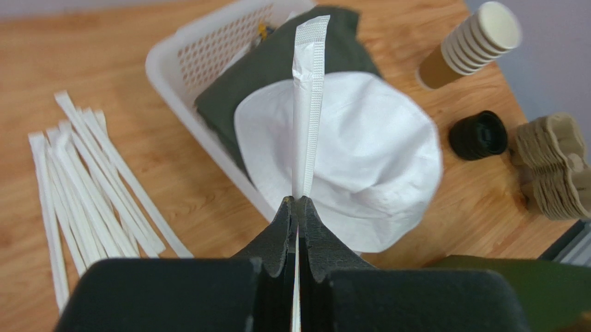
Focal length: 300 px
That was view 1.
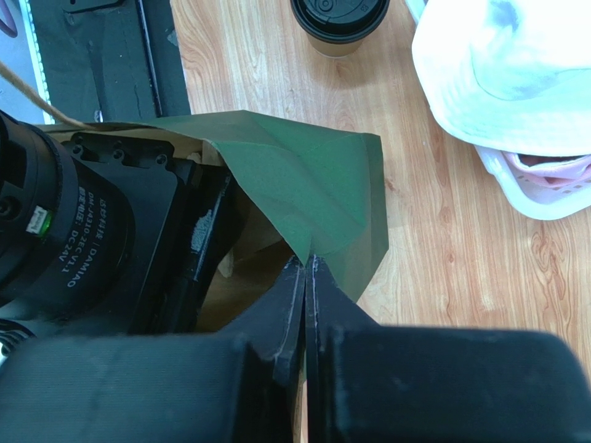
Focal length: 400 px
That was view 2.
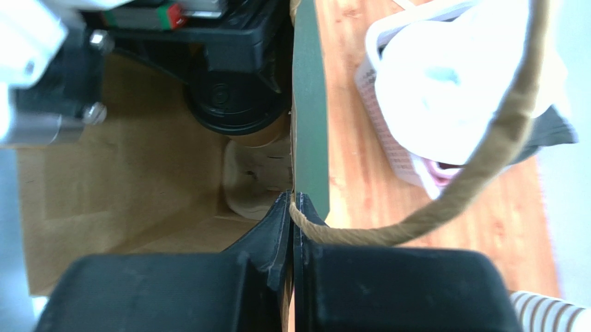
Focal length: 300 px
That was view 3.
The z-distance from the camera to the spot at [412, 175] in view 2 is 0.44 m.
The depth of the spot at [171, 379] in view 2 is 0.03 m.
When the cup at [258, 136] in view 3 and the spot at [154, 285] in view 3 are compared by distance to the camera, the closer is the spot at [154, 285] in view 3.
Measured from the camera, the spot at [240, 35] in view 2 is 0.44 m away.
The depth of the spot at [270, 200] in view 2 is 0.14 m.
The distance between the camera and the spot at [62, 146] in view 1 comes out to 0.37 m.
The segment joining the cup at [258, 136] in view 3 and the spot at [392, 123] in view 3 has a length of 0.18 m.
